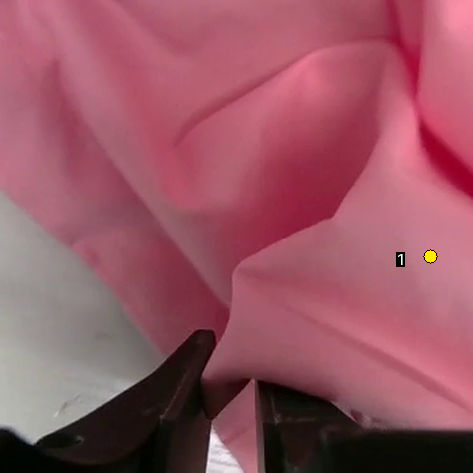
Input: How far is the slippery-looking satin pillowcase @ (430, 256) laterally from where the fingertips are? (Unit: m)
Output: Maybe 0.042 m to the right.
